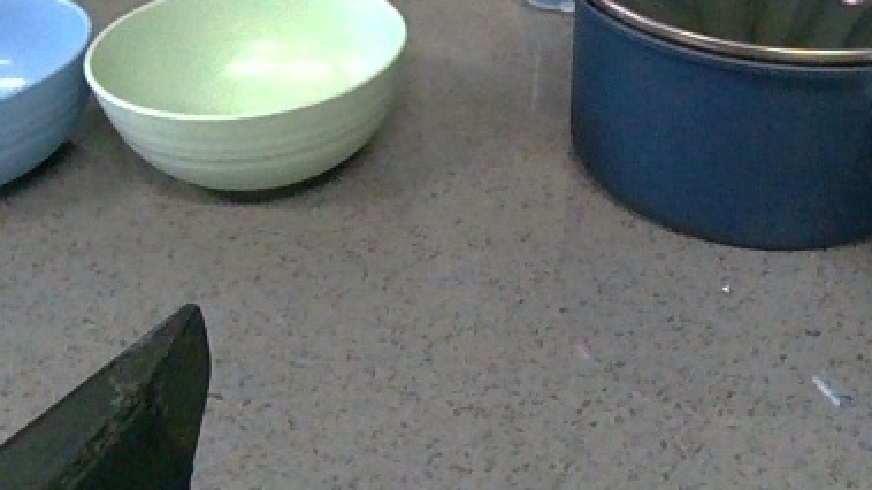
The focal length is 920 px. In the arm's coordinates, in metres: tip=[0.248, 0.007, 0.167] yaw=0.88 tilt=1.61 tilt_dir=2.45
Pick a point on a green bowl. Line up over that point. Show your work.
Green bowl: at (245, 86)
Where the gripper would land: below the picture
Gap right in the picture: about -0.134 m
Gap up in the picture: about 0.324 m
Picture right, in the arm's axes = (cos(yaw), sin(yaw)) = (cos(0.88), sin(0.88)) = (0.637, 0.771)
Picture up, in the arm's axes = (-sin(yaw), cos(yaw)) = (-0.771, 0.637)
Move = gap right * picture right + gap up * picture up = -0.134 * (0.637, 0.771) + 0.324 * (-0.771, 0.637) = (-0.335, 0.103) m
New position = tip + move = (0.248, 0.007) + (-0.335, 0.103) = (-0.087, 0.110) m
Distance to move = sqrt((-0.335)^2 + 0.103^2) = 0.350 m
Lined up to begin with (within 0.02 m)? 0.350 >= 0.02, so no
